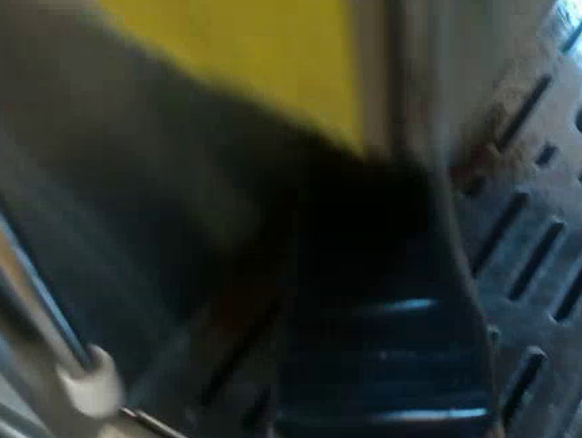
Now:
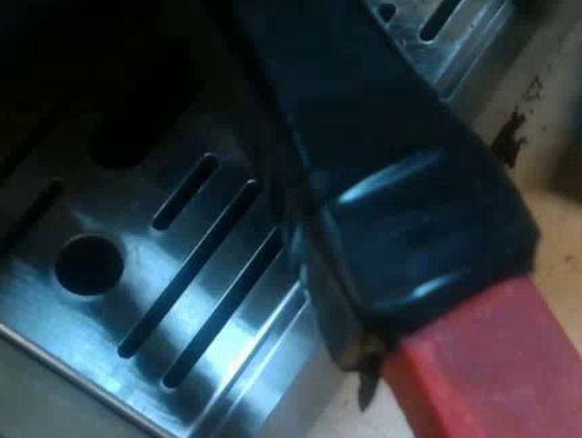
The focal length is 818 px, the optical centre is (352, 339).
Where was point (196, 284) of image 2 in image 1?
hidden
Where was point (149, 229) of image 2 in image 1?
hidden
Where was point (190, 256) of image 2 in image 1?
hidden
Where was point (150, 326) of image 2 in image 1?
out of view
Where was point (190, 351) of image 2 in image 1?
out of view
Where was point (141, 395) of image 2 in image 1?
out of view
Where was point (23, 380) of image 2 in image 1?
out of view
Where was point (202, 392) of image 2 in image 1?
out of view
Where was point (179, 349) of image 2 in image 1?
out of view
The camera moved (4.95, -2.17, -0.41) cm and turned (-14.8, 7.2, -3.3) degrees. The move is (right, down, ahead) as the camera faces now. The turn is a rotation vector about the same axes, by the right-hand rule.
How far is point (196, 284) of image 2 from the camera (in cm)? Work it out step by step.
Match in image 1: hidden, so can't triangulate
Estimated depth ≈ 24.1 cm
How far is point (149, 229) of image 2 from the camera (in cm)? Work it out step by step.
Match in image 1: hidden, so can't triangulate
Estimated depth ≈ 24.5 cm
